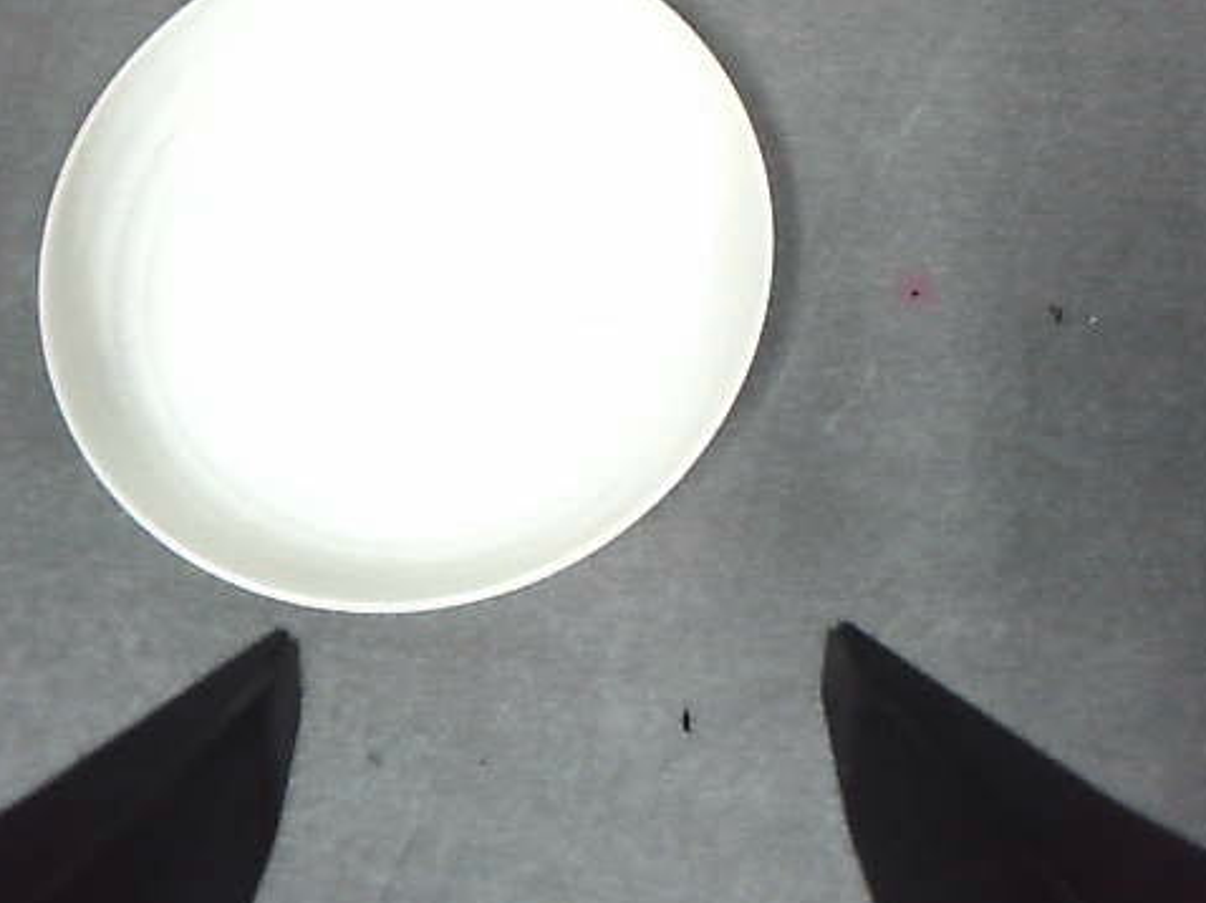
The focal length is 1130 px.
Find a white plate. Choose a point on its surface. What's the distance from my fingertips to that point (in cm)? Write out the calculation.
Where the fingertips would meet: at (566, 665), depth ~ 12.3 cm
White plate: at (404, 268), depth ~ 33.2 cm
Ahead = object depth - fingertip depth = 33.2 - 12.3 = 20.9 cm
Right of the fingertips ~ -4.6 cm
Down from the fingertips ~ -6.6 cm
Straight-line distance = sqrt(ahead**2 + right**2 + down**2) = sqrt(20.9**2 + (-4.6)**2 + (-6.6)**2) = 22.4 cm
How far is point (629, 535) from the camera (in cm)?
30.8
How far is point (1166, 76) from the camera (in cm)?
33.1
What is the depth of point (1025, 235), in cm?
32.2
